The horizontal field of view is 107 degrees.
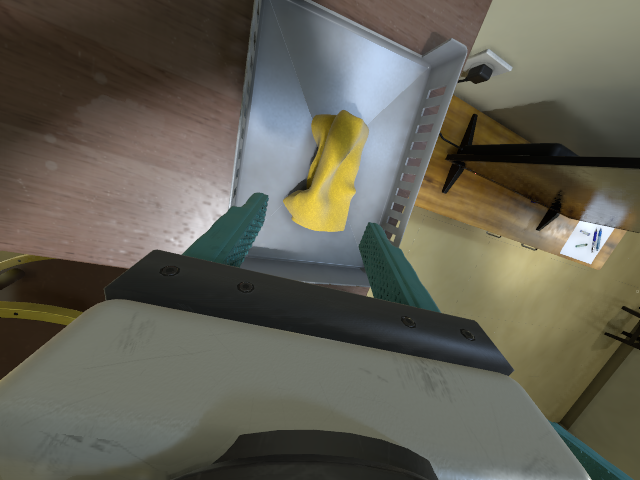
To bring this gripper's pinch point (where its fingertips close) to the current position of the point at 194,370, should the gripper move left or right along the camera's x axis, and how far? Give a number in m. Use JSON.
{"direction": "left", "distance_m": 0.020}

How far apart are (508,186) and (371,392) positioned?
99.5cm

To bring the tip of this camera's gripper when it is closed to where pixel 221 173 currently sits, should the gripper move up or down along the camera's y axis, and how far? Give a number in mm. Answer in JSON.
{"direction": "up", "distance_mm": 78}

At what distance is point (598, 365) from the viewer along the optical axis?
2860 millimetres

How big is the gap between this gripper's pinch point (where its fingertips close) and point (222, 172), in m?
0.206

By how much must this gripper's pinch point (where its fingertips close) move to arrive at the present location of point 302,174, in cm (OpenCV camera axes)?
(-2.3, -8.4, 16.6)

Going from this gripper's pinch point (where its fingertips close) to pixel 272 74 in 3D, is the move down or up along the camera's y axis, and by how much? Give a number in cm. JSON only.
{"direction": "up", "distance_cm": 19.5}

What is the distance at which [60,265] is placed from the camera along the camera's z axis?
58.1 cm

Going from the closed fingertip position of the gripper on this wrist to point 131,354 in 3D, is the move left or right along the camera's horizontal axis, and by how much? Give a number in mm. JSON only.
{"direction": "left", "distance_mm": 31}

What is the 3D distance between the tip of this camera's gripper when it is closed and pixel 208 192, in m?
0.215

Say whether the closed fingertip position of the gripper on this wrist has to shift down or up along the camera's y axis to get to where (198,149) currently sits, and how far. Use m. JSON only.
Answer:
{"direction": "up", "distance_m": 0.104}

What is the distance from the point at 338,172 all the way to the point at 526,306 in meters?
2.477

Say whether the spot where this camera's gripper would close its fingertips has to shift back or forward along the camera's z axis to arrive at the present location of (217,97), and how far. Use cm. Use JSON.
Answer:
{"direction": "forward", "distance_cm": 10.9}

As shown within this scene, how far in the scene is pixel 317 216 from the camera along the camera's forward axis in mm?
338

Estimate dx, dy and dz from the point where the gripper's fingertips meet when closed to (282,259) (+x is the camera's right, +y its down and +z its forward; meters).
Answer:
(-0.058, 0.046, 0.203)

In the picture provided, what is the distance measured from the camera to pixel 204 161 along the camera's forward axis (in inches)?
12.35

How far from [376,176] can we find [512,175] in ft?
1.685

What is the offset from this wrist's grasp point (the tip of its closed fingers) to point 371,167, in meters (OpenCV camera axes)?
(0.085, -0.102, 0.192)

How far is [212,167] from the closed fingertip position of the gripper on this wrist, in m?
0.212

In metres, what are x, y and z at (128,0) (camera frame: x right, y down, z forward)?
(-0.199, -0.249, 0.245)
